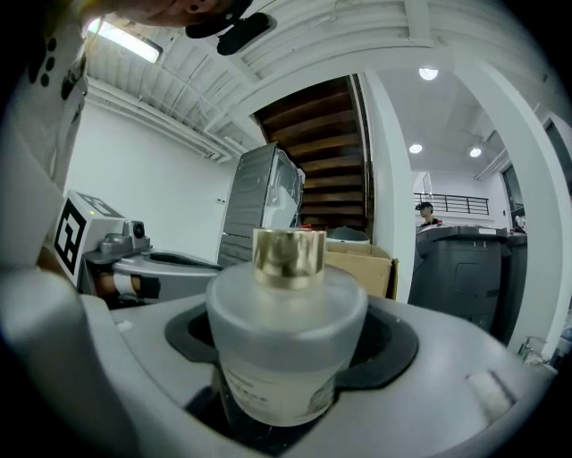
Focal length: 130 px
How far is the surface at (337, 108) away from the surface at (194, 220), in metres? Digits only. 2.73
Estimate depth: the surface at (307, 146). In metres, please. Digits only. 1.63
What is the depth value of the surface at (340, 205), in metres? Digits only. 2.16
distance from camera to the surface at (267, 182), in metres? Digits only. 0.99
Say the depth of the surface at (195, 178). In metres, please. Digits only. 2.10
please estimate depth for the surface at (194, 220)
In metres, please. Digits only. 2.17
distance from camera to the surface at (337, 108), in metres? Digits only. 1.17
